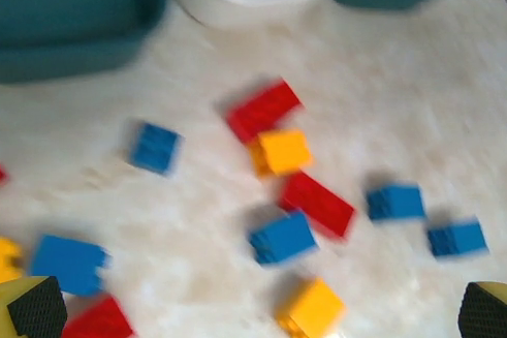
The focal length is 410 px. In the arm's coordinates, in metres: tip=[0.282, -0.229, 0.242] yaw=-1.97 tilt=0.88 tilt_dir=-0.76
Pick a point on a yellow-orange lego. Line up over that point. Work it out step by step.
Yellow-orange lego: pixel (312, 313)
Spot straight below the gripper: (136, 299)
Offset right in the picture ≈ 0.125 m
Offset up in the picture ≈ -0.009 m
Picture right, in the arm's axes = (cos(yaw), sin(yaw)) = (cos(-1.97), sin(-1.97)) = (-0.389, -0.921)
Picture up, in the arm's axes = (-sin(yaw), cos(yaw)) = (0.921, -0.389)
Move = offset right × picture right + offset up × picture up = 0.125 × (-0.389, -0.921) + (-0.009) × (0.921, -0.389) = (-0.057, -0.112) m
New position = tip + move = (0.282, -0.229) + (-0.057, -0.112) = (0.225, -0.341) m
Distance to move = √((-0.057)² + (-0.112)²) = 0.126 m
Lined up before moving (within 0.02 m)? 0.126 ≥ 0.02, so no
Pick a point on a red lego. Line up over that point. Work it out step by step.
Red lego: pixel (305, 194)
Spot straight below the gripper: (136, 299)
Offset right in the picture ≈ 0.127 m
Offset up in the picture ≈ 0.085 m
Picture right, in the arm's axes = (cos(yaw), sin(yaw)) = (cos(-1.97), sin(-1.97)) = (-0.389, -0.921)
Picture up, in the arm's axes = (-sin(yaw), cos(yaw)) = (0.921, -0.389)
Move = offset right × picture right + offset up × picture up = 0.127 × (-0.389, -0.921) + 0.085 × (0.921, -0.389) = (0.029, -0.150) m
New position = tip + move = (0.282, -0.229) + (0.029, -0.150) = (0.311, -0.379) m
Distance to move = √(0.029² + (-0.150)²) = 0.153 m
Lined up before moving (within 0.02 m)? 0.153 ≥ 0.02, so no
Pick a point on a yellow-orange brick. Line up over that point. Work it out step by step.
Yellow-orange brick: pixel (280, 152)
Spot straight below the gripper: (136, 299)
Offset right in the picture ≈ 0.099 m
Offset up in the picture ≈ 0.116 m
Picture right, in the arm's axes = (cos(yaw), sin(yaw)) = (cos(-1.97), sin(-1.97)) = (-0.389, -0.921)
Picture up, in the arm's axes = (-sin(yaw), cos(yaw)) = (0.921, -0.389)
Move = offset right × picture right + offset up × picture up = 0.099 × (-0.389, -0.921) + 0.116 × (0.921, -0.389) = (0.068, -0.136) m
New position = tip + move = (0.282, -0.229) + (0.068, -0.136) = (0.350, -0.365) m
Distance to move = √(0.068² + (-0.136)²) = 0.152 m
Lined up before moving (within 0.02 m)? 0.152 ≥ 0.02, so no
